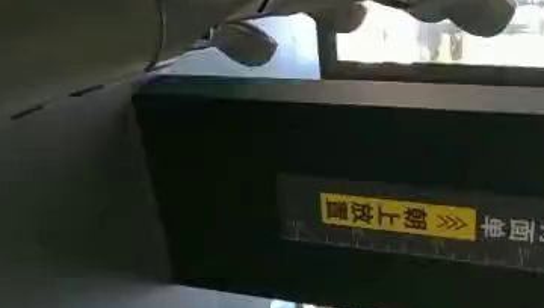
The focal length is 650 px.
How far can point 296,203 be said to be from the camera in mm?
408

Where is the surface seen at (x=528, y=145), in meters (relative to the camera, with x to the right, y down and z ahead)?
(0.137, -0.004, 0.332)

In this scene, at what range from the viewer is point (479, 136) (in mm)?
342

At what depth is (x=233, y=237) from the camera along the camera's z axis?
0.440 metres

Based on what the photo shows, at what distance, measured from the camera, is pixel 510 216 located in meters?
0.352

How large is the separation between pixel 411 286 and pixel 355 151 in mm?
95

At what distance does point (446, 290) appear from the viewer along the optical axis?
0.390 m

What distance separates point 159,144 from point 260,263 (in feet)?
0.339

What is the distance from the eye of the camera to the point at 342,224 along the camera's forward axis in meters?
0.401

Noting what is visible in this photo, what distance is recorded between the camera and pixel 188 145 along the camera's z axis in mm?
421

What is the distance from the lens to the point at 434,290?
393mm

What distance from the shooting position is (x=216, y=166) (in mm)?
420

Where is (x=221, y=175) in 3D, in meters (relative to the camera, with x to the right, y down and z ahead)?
(-0.031, 0.014, 0.422)

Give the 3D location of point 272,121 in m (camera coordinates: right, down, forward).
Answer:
(0.002, -0.020, 0.391)
